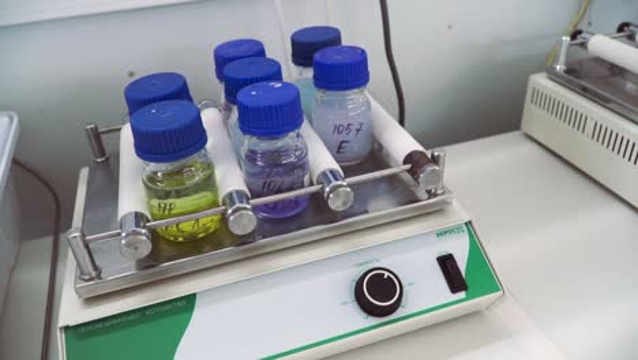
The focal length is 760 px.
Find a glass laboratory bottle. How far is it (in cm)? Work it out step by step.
Location: (176, 167)
Opposite edges: (161, 101), (192, 239)
Apparent size = sqrt((192 - 161)^2 + (239 - 101)^2) = 141 px
Real size: about 10.5 cm
Depth = focal length * real size / apparent size = 760 * 10.5 / 141 = 56.6 cm
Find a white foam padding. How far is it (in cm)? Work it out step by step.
Location: (130, 177)
Opposite edges: (126, 124), (132, 210)
Apparent size = sqrt((132 - 126)^2 + (210 - 124)^2) = 86 px
Real size: about 6.7 cm
Depth = focal length * real size / apparent size = 760 * 6.7 / 86 = 59.2 cm
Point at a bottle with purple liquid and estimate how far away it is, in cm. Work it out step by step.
Location: (273, 146)
Opposite edges: (266, 82), (282, 217)
Apparent size = sqrt((282 - 266)^2 + (217 - 82)^2) = 136 px
Real size: about 10.6 cm
Depth = focal length * real size / apparent size = 760 * 10.6 / 136 = 59.2 cm
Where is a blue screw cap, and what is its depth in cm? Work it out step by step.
Location: (168, 131)
Opposite edges: (134, 135), (203, 127)
Apparent size = sqrt((203 - 134)^2 + (135 - 127)^2) = 69 px
Real size: about 4.9 cm
Depth = focal length * real size / apparent size = 760 * 4.9 / 69 = 54.0 cm
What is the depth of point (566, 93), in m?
0.788
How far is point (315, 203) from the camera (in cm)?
61.9
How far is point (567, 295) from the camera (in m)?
0.646
